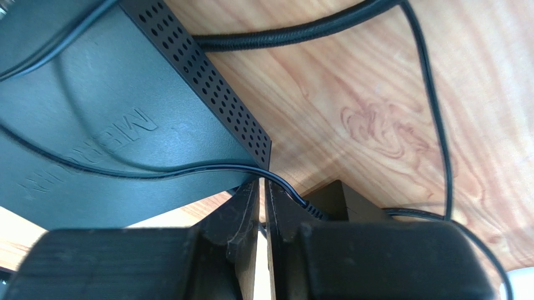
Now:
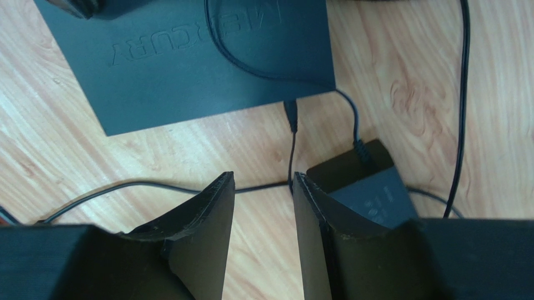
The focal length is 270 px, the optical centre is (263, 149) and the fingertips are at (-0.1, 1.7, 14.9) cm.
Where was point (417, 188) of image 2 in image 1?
[414, 208]
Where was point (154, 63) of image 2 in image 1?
[66, 189]
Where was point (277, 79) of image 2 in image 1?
[183, 174]
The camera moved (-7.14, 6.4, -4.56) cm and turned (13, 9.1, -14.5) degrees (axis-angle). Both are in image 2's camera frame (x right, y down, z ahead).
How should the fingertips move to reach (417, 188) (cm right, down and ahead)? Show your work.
In image 1: (414, 208)
Lens distortion: small
Corrected for the turn = (414, 208) rotated by (-13, -9.1, 14.5) degrees = (346, 302)
Parallax in y = 302 - 188 = 114 px
Pixels from centre = 302 - 149 = 153 px
Depth = (focal length * move down - pixels from centre * move ahead) / parallax = (270 * 6.4 - 153 * (-4.56)) / 114 = (1728 - (-697.68)) / 114 = 2425.68 / 114 = 21.3 cm
Right of the camera ≈ 12.3 cm
Down from the camera ≈ 3.2 cm
Offset = (right, down, depth) - fingertips = (12.3, 3.2, 21.3) - (-0.1, 1.7, 14.9) = (12.4, 1.5, 6.4) cm
Is that point where the fingertips would close? no
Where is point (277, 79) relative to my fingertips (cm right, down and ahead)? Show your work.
In image 1: (183, 174)
Lens distortion: small
Corrected for the turn = (183, 174) rotated by (-13, -9.1, 14.5) degrees = (117, 212)
Parallax in x = 117 - 277 = -160 px
Pixels from centre = 117 - 263 = -146 px
Depth = (focal length * move right - pixels from centre * move ahead) / parallax = (270 * (-7.14) - (-146) * (-4.56)) / (-160) = (-1927.8 - 665.76) / (-160) = -2593.56 / (-160) = 16.2 cm
Right of the camera = (x - centre x) * depth / focal length = (277 - 263) * 16.2 / 270 = 0.8 cm
Down from the camera = (y - centre y) * depth / focal length = (79 - 149) * 16.2 / 270 = -4.2 cm
Offset = (right, down, depth) - fingertips = (0.8, -4.2, 16.2) - (-0.1, 1.7, 14.9) = (0.9, -5.9, 1.3) cm
Is that point where the fingertips would close? no
